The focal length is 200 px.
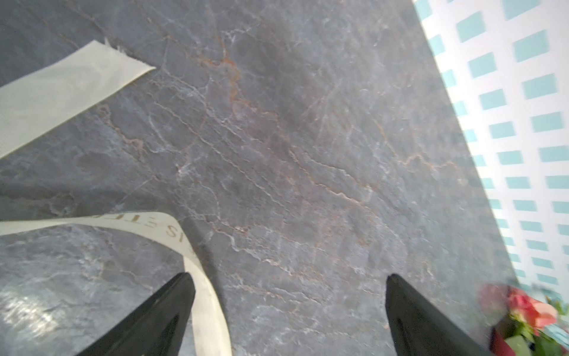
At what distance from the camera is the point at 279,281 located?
0.542ft

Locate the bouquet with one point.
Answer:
[530,314]

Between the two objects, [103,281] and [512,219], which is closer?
[103,281]

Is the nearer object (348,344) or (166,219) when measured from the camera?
(166,219)

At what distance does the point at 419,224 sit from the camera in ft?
0.900

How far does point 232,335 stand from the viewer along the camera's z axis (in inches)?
5.70

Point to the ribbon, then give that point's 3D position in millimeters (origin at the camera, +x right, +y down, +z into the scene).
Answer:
(206, 296), at (-55, 78, 133)

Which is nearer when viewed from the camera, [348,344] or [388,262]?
[348,344]

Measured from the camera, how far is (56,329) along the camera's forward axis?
0.334 ft

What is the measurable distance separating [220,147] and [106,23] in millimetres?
91

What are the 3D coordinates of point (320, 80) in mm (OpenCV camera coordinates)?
(32, -84, 197)

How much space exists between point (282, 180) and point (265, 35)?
0.117 metres

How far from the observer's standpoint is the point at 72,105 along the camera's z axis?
10.8cm

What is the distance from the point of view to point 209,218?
14.0 cm

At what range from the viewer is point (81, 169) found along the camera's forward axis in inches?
4.28

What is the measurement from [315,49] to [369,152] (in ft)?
0.388

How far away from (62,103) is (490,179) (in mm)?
638

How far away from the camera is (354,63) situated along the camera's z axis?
22.4 cm

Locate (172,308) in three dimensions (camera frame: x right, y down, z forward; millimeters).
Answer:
(-47, 52, 81)
